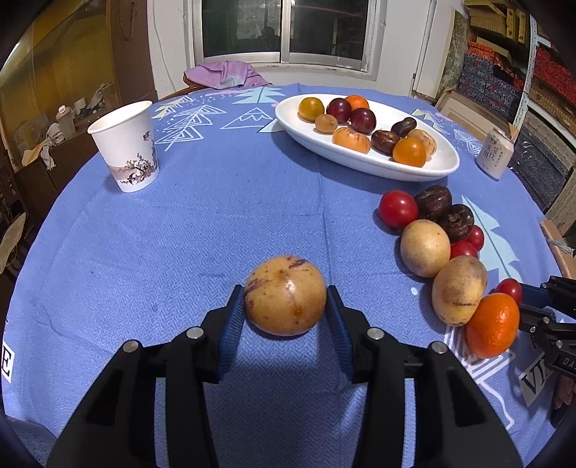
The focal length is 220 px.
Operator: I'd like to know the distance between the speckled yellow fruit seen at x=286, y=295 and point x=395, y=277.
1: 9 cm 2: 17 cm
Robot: 1: 9 cm
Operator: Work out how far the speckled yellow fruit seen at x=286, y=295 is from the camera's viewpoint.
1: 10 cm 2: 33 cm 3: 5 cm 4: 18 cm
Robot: 1: 10 cm
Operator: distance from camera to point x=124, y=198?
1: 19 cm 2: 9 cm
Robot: 1: 19 cm
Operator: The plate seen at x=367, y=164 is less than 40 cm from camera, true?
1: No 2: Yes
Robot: 2: Yes
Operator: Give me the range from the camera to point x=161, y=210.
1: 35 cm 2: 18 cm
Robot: 2: 18 cm
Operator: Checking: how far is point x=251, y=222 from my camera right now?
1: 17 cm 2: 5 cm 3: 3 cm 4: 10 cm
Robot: 1: 17 cm
